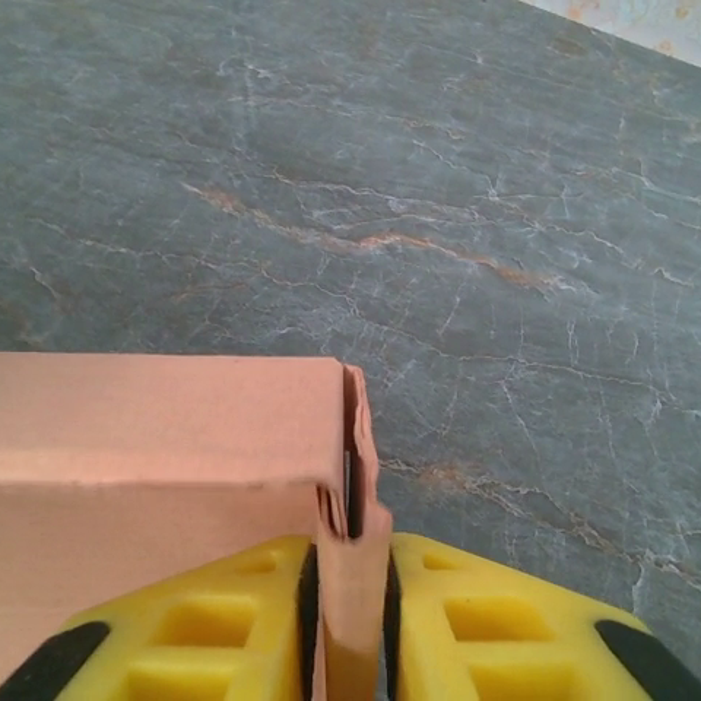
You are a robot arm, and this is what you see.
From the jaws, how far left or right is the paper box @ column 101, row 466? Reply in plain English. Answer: It comes to 36 mm left.
